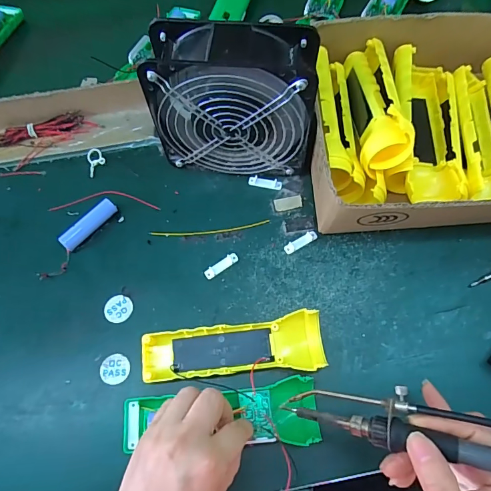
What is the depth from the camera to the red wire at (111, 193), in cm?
43.1
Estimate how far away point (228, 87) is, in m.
0.349
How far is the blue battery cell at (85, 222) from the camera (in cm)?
40.7
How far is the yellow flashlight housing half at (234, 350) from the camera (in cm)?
35.5
